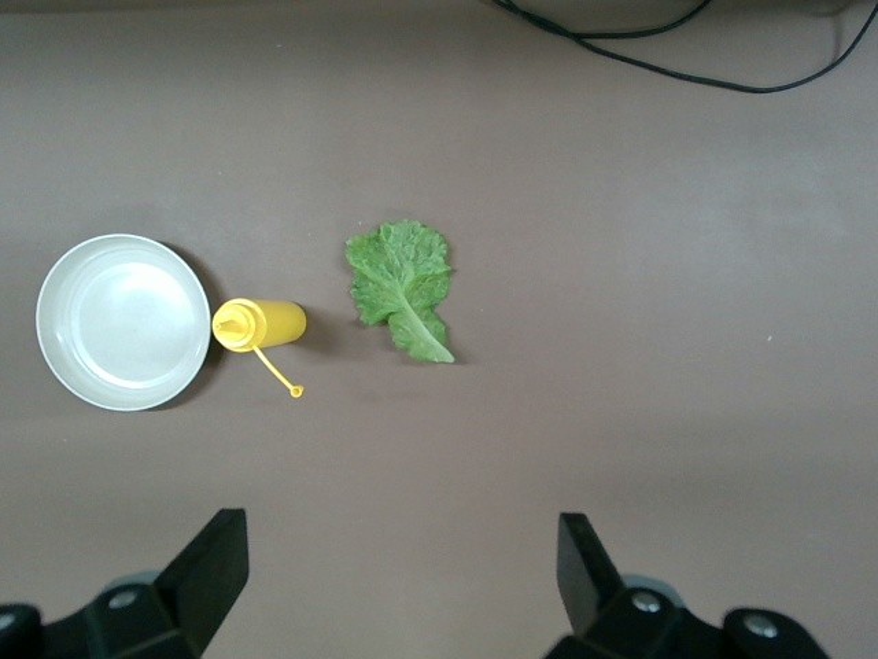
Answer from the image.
Q1. Let me know whether the lettuce @ (401, 286) exceeds 20 cm in width.
Options: Yes | No
A1. No

